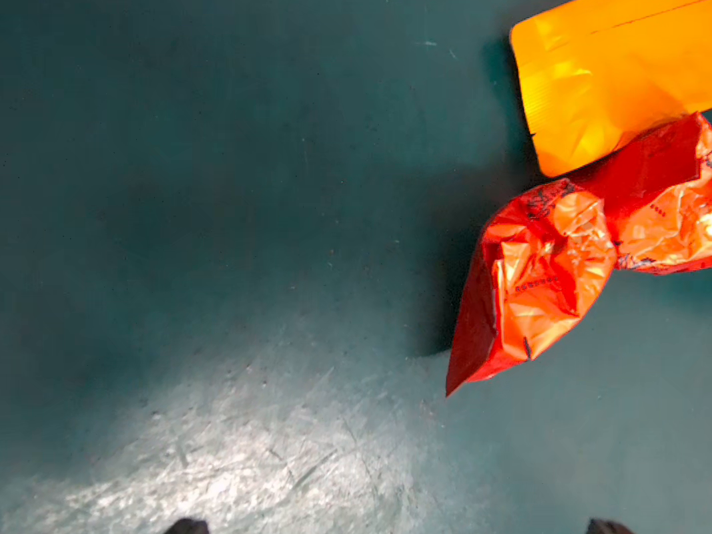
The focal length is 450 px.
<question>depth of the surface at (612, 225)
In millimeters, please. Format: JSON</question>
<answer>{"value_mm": 154}</answer>
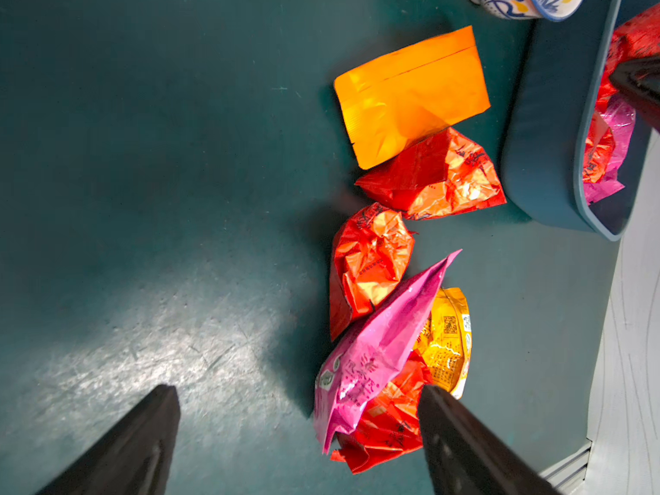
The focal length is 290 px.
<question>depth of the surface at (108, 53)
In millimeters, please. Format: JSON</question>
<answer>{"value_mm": 112}</answer>
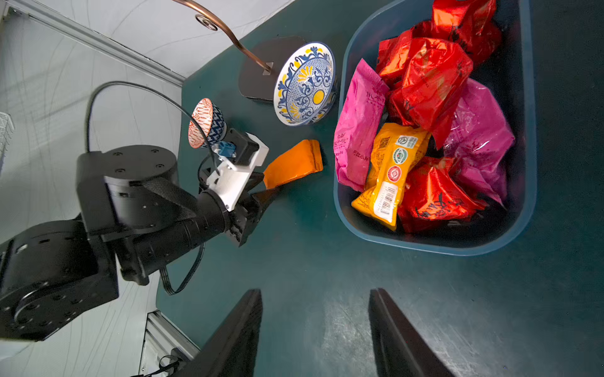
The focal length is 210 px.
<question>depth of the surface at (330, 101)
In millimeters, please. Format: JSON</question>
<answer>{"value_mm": 312}</answer>
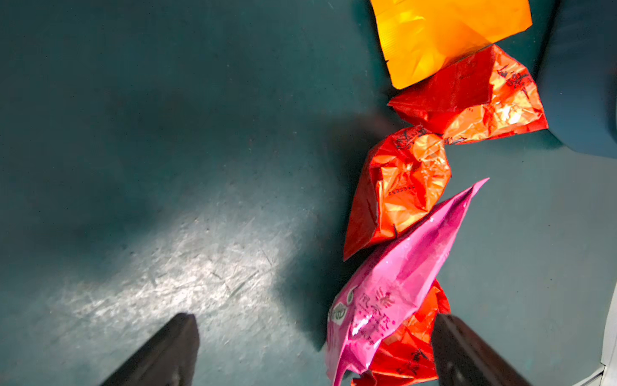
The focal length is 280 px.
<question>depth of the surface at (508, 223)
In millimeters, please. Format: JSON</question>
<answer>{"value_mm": 273}</answer>
